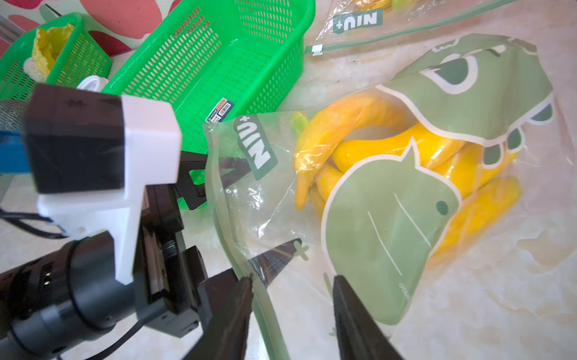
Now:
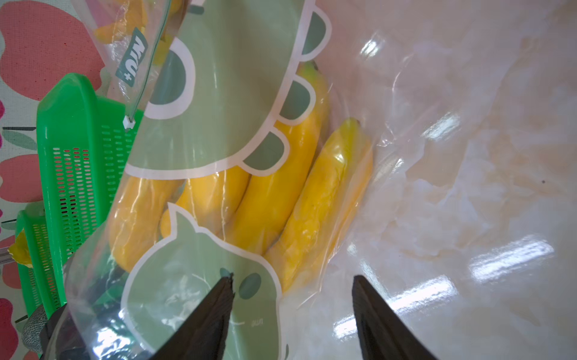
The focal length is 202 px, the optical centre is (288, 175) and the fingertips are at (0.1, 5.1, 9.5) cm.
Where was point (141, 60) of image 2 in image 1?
[365, 27]
